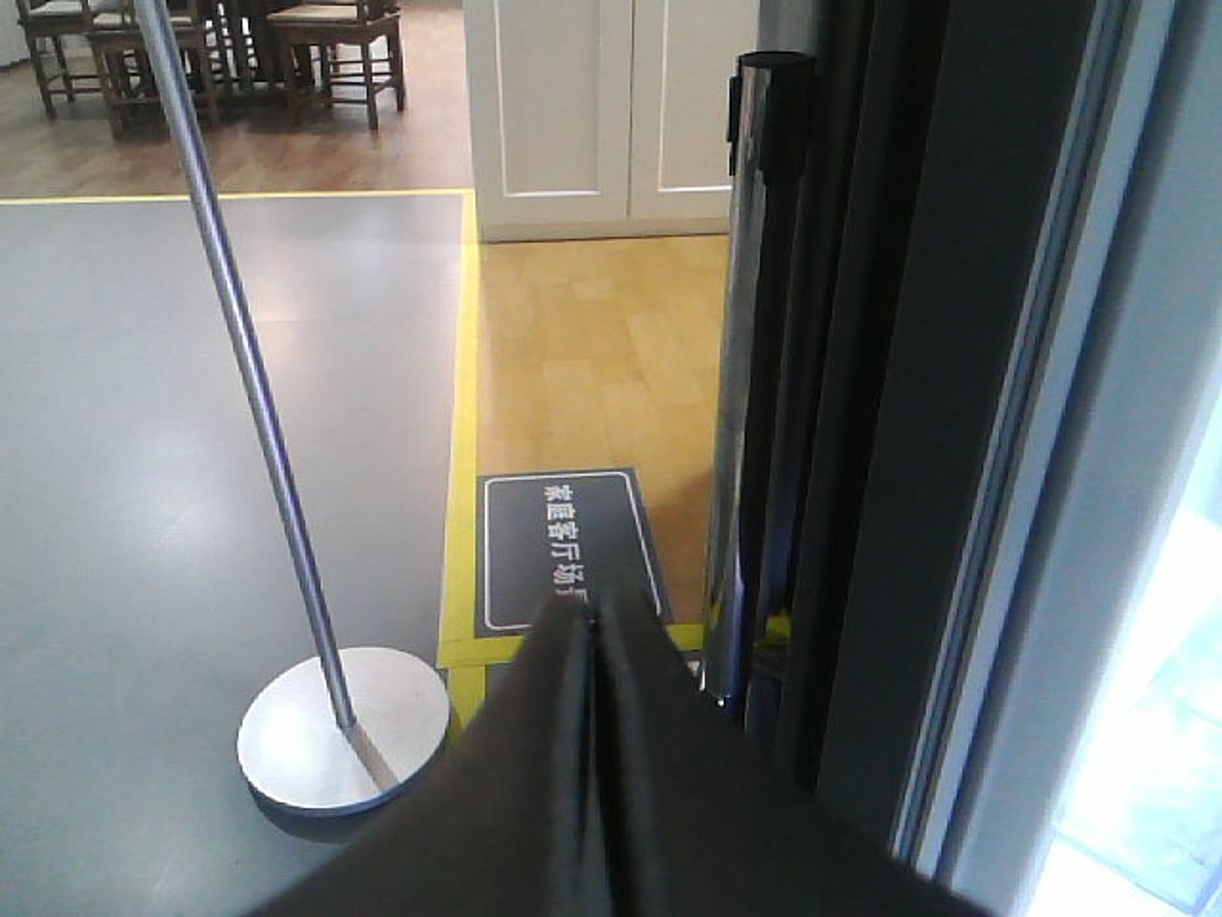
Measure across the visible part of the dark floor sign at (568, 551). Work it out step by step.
Actual span ~ 30.6 cm
Opposite edges: (477, 557), (652, 546)
Span in the image = sqrt((652 - 477)**2 + (557 - 546)**2) = 175 px
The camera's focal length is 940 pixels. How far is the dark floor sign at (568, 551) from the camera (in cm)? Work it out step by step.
Depth = focal length * actual span / span in the image = 940 * 30.6 / 175 = 164.4 cm
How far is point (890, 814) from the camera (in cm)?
36.3
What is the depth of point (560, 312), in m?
2.543
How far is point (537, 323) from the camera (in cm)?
248.2
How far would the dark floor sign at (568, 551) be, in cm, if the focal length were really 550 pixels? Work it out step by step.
Depth = focal length * actual span / span in the image = 550 * 30.6 / 175 = 96.2 cm
